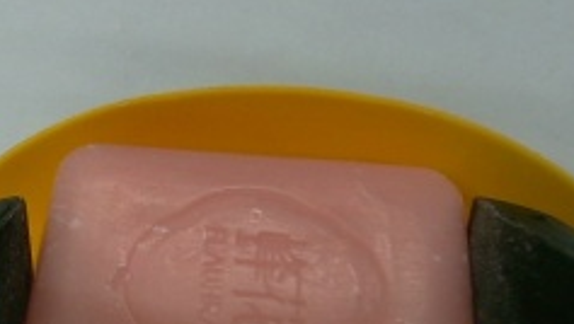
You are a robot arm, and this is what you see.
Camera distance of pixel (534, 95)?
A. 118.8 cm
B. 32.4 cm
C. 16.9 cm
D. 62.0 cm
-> C
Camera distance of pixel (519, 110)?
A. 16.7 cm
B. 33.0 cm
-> A
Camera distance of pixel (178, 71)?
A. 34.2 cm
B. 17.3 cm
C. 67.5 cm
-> B
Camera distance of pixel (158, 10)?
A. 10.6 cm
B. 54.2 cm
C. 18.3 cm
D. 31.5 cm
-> C
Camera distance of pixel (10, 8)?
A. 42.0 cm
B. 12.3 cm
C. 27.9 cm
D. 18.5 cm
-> D
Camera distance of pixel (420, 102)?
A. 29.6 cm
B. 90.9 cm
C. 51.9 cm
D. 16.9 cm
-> D
